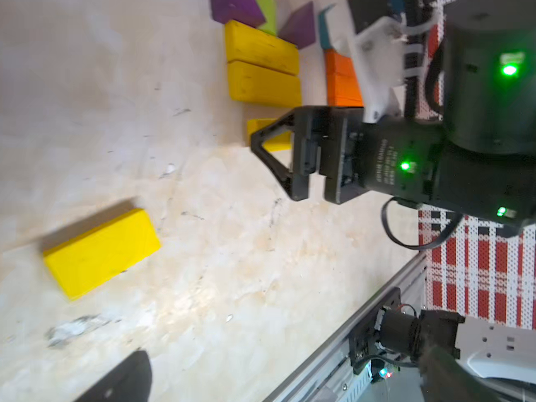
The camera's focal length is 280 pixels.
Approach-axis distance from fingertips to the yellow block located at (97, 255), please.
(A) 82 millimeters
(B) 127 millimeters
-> A
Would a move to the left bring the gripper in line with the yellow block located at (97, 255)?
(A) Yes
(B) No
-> A
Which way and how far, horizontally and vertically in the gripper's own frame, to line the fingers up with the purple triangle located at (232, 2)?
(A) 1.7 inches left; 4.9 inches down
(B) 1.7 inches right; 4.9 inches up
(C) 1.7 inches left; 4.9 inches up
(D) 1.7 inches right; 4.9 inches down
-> C
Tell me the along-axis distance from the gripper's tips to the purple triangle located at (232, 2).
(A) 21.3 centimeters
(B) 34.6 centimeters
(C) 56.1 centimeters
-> A
